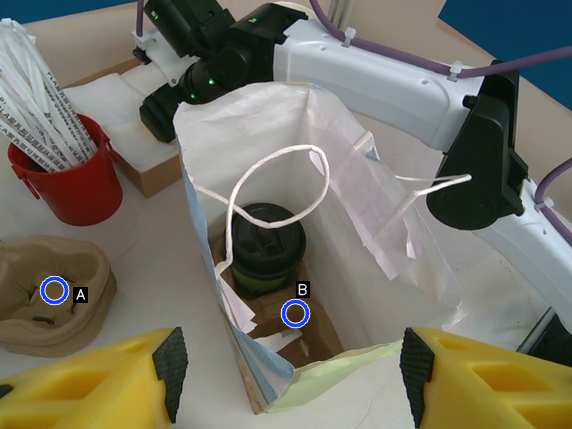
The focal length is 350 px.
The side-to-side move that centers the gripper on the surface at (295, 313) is 0.7 centimeters right.
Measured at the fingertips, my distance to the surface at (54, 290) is 37.5 centimeters.
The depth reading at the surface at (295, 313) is 41.9 centimeters.
